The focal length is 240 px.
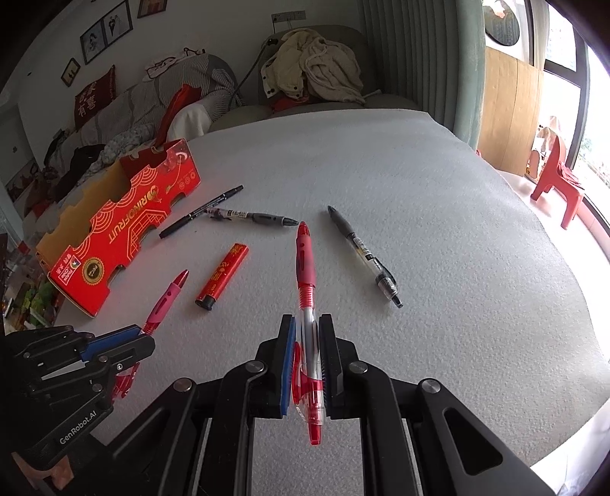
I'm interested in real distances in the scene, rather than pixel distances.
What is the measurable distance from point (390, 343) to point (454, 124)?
0.886 metres

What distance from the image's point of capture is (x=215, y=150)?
0.479m

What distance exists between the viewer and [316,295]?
196 mm

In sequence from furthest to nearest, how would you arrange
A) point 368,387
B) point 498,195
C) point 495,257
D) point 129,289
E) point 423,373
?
point 498,195 → point 129,289 → point 495,257 → point 423,373 → point 368,387

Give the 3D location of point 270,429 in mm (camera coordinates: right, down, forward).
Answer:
(-25, 113, 128)

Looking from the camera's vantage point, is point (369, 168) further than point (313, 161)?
No

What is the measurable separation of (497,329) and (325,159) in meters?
0.336

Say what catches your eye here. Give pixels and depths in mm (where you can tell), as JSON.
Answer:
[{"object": "thin black marker", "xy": [185, 221], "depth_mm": 287}, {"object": "table", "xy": [439, 237], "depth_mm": 220}, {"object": "red plastic chair", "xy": [557, 179]}, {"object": "grey pen", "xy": [252, 218], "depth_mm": 265}, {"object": "long red cardboard box", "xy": [126, 229], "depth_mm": 242}, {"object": "clear barrel", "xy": [309, 337]}]

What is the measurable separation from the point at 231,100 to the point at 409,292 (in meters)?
1.640

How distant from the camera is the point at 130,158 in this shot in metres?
0.357

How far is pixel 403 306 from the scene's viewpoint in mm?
177

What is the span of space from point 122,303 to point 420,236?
1.136ft

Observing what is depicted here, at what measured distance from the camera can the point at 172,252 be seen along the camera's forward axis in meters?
0.259

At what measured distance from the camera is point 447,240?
0.706 ft

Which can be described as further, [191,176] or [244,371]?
[191,176]

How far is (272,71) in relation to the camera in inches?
40.21

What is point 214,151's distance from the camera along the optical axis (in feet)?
1.552

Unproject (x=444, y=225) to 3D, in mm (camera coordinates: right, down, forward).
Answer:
(153, -40, 229)
